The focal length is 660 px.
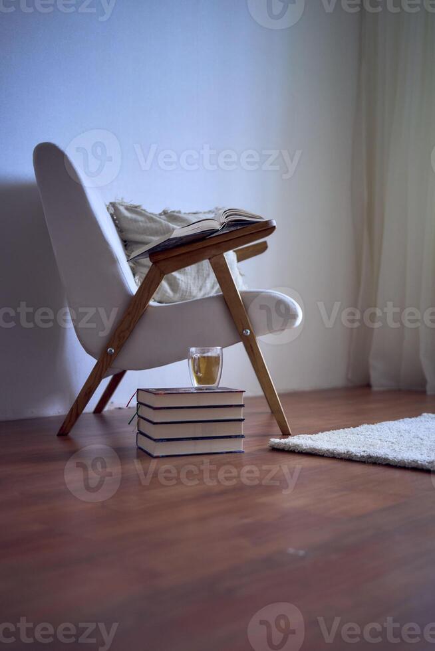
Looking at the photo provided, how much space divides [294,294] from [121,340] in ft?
6.08

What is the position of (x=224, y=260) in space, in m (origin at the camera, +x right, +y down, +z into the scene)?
(0.02, -0.19, 1.94)

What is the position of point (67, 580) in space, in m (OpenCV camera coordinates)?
(-0.19, 0.32, 0.83)

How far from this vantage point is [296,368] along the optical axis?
367 centimetres

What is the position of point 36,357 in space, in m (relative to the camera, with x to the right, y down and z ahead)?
(-0.67, 0.12, 2.45)

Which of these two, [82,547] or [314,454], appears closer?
[82,547]

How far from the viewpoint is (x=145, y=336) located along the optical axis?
1979mm

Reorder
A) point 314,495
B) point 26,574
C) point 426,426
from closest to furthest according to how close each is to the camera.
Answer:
point 26,574 < point 314,495 < point 426,426

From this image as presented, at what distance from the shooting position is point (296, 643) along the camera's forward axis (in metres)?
0.68

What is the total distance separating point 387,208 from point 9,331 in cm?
242

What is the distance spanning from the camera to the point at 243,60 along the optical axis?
333cm

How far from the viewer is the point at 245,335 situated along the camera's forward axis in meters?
1.96

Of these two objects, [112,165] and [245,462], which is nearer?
[245,462]

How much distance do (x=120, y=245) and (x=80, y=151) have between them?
51 centimetres

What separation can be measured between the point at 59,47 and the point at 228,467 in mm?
1837

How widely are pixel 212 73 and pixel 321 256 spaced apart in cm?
123

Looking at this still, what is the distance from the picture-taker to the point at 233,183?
327cm

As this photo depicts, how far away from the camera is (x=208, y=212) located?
278 centimetres

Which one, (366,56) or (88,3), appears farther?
(366,56)

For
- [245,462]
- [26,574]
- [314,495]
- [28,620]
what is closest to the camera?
[28,620]

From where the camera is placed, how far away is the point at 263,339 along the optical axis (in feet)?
11.4

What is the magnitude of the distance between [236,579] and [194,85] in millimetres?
2668

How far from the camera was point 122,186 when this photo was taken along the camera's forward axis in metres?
2.77
